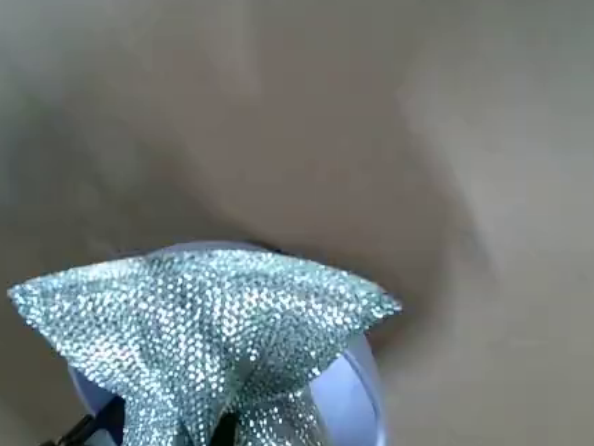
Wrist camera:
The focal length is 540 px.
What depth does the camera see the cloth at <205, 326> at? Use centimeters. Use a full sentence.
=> The range from the camera to the cloth at <205, 326> is 12.8 cm.
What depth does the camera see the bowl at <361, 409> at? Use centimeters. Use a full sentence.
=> The range from the camera to the bowl at <361, 409> is 24.2 cm.
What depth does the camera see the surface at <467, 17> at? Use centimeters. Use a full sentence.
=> The range from the camera to the surface at <467, 17> is 18.4 cm.
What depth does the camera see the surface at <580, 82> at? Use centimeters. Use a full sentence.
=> The range from the camera to the surface at <580, 82> is 18.7 cm.
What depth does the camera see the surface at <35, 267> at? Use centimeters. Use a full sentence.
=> The range from the camera to the surface at <35, 267> is 27.4 cm.
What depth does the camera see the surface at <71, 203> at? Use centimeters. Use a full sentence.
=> The range from the camera to the surface at <71, 203> is 25.0 cm.
